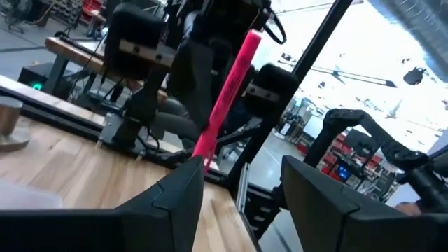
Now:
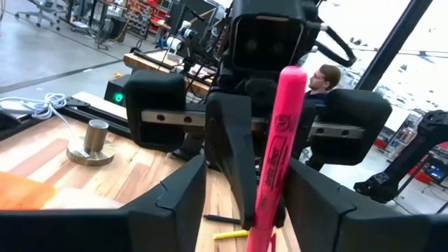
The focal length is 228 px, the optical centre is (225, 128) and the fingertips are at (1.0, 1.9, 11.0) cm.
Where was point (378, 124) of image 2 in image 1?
[289, 93]
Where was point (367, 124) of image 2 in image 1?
[282, 92]
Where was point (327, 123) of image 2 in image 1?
[258, 86]
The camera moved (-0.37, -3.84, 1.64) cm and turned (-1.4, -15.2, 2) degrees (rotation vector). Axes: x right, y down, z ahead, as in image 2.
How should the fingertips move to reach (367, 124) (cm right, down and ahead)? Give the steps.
Match in image 1: (282, 92)
Lens distortion: small
Corrected for the turn = (282, 92) rotated by (1.4, 15.2, -2) degrees = (351, 79)
Shift in y = 79 - 124 = -45 px
Pixels from centre = 79 - 128 = -49 px
Depth = (focal length * move down - pixels from centre * move ahead) / shift = (228 * (-3.84) - (-49) * 1.64) / (-45) = (-875.52 - (-80.36)) / (-45) = -795.16 / (-45) = 17.7 cm
Right of the camera ~ 11.2 cm
Down from the camera ~ -0.3 cm
Offset = (right, down, depth) - fingertips = (11.2, -0.3, 17.7) - (1.0, 1.9, 11.0) = (10.2, -2.2, 6.7) cm
Between the fingers? no
